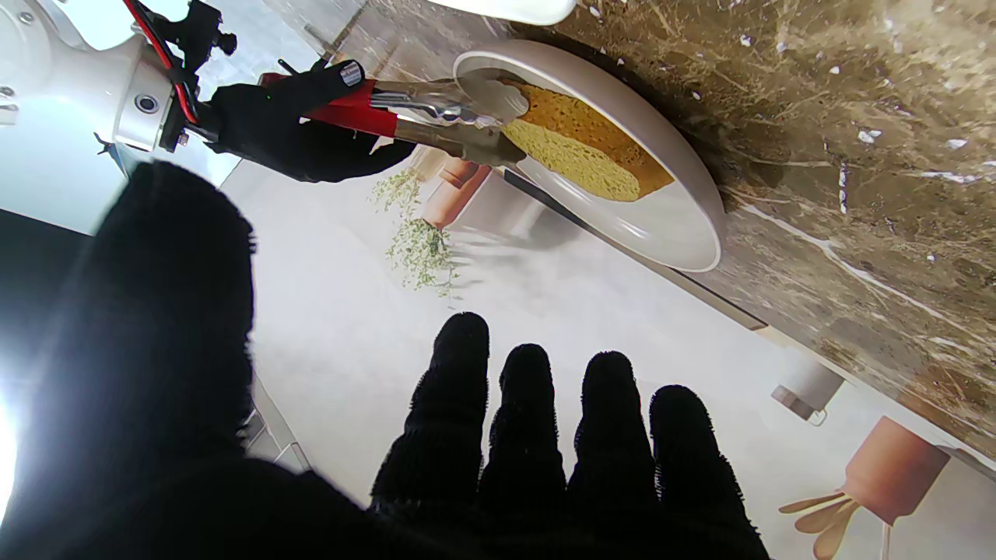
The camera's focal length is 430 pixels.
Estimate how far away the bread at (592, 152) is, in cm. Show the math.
Actual span ≈ 10.2 cm
Endpoints: (529, 110), (651, 191)
Span in the image = √((651 - 529)² + (191 - 110)²) = 146 px
Distance = focal length × actual span / span in the image = 430 × 10.2 / 146 = 30.0 cm
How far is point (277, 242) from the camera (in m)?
1.00
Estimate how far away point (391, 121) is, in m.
0.34
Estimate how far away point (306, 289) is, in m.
0.92
